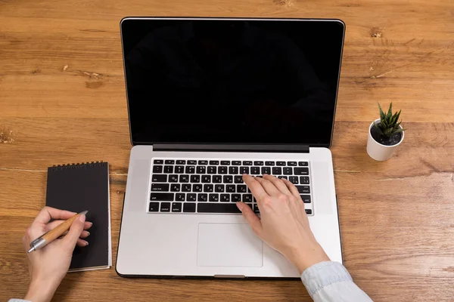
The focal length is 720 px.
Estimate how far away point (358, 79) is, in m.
1.35
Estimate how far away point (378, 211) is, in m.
1.21
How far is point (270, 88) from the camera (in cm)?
118.1
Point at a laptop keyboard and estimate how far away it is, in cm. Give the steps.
Pixel: (218, 183)
Edges: (151, 188), (309, 177)
Apparent size = sqrt((309 - 151)^2 + (188 - 177)^2) = 158 px
True size ≈ 26.7 cm
Distance from the camera = focal length * true size / apparent size = 720 * 26.7 / 158 = 121.7 cm
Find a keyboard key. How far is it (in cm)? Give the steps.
Pixel: (217, 208)
Edges: (197, 208), (240, 211)
Apparent size = sqrt((240 - 197)^2 + (211 - 208)^2) = 43 px
True size ≈ 7.3 cm
Distance from the camera = focal length * true size / apparent size = 720 * 7.3 / 43 = 122.2 cm
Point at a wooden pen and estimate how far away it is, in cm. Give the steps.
Pixel: (53, 233)
Edges: (28, 251), (87, 211)
Apparent size = sqrt((87 - 28)^2 + (251 - 211)^2) = 71 px
True size ≈ 11.4 cm
Distance from the camera = focal length * true size / apparent size = 720 * 11.4 / 71 = 115.6 cm
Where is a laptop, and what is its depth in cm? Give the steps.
Pixel: (225, 137)
Edges: (181, 275), (263, 20)
Apparent size = sqrt((263 - 181)^2 + (275 - 20)^2) = 268 px
True size ≈ 44.6 cm
Distance from the camera = focal length * true size / apparent size = 720 * 44.6 / 268 = 119.8 cm
